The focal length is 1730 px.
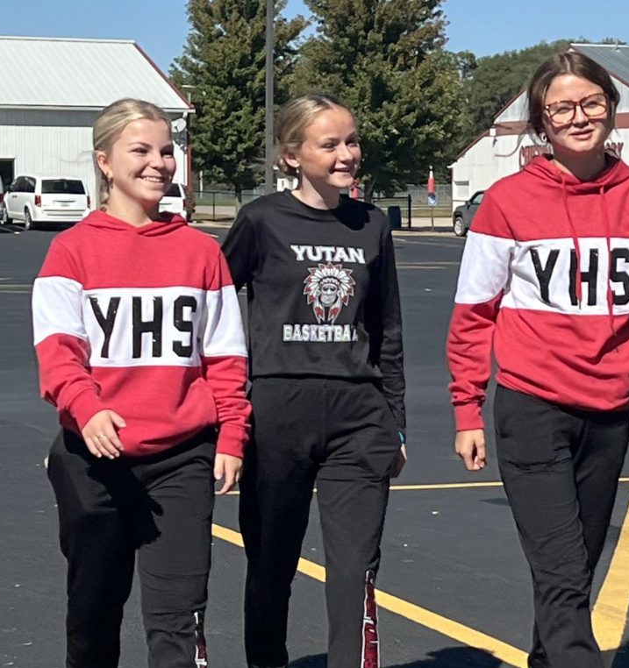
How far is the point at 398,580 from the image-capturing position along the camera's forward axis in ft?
23.6

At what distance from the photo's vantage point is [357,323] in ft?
15.5

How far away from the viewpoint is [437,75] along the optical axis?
55.0m

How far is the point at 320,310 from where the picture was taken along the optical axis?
4.66m

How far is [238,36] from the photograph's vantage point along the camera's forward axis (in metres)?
65.1

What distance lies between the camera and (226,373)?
4.46 meters

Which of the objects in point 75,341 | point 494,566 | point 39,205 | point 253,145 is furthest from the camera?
point 253,145

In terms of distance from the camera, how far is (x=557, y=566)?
4.57m

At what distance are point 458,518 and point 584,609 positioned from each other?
13.4 feet

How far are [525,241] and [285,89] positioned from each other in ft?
201

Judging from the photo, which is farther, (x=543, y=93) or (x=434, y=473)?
(x=434, y=473)

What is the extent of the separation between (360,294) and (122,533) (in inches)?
35.7

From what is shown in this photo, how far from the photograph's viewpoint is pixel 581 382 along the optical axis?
15.1 feet

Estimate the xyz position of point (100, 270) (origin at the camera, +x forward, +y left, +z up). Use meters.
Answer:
(4.40, 0.54, 0.16)

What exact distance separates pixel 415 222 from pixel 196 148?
31.9 ft

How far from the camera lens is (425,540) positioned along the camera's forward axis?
8087 mm

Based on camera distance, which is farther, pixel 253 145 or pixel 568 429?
pixel 253 145

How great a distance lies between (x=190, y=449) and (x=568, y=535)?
1.03m

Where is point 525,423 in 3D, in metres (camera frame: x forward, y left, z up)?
(4.64, -0.57, -0.24)

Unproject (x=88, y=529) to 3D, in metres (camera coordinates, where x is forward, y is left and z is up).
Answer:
(4.46, 0.58, -0.51)

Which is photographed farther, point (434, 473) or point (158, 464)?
point (434, 473)

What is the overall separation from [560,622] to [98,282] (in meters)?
1.49

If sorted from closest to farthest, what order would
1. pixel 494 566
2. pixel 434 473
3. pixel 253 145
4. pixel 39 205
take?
1. pixel 494 566
2. pixel 434 473
3. pixel 39 205
4. pixel 253 145
